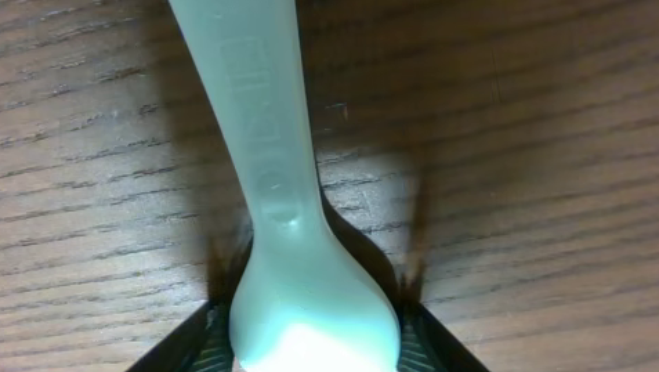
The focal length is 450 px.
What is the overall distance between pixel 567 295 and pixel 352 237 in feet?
0.155

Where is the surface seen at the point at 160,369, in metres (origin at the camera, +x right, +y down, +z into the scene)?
(-0.026, 0.028, 0.068)

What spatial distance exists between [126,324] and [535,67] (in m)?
0.093

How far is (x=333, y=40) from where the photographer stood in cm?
6.2

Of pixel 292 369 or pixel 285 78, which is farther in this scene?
pixel 292 369

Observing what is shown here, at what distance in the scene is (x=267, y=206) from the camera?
7.5 cm

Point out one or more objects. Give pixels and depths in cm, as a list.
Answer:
- pale green spoon (271, 161): 7.0 cm

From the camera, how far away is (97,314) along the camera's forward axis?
95 mm

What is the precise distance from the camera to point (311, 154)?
7.2 centimetres

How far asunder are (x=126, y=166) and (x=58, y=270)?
31 millimetres

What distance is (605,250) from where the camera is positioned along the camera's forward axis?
3.42 inches

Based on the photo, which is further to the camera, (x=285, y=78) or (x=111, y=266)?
(x=111, y=266)

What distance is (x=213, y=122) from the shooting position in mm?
69

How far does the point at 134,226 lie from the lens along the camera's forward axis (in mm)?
81

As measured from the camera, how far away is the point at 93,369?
10.6 cm

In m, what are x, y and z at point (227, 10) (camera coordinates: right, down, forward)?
(-0.013, -0.023, 0.057)

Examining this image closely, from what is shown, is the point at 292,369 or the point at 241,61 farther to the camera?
the point at 292,369

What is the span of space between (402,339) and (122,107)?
6.9 centimetres
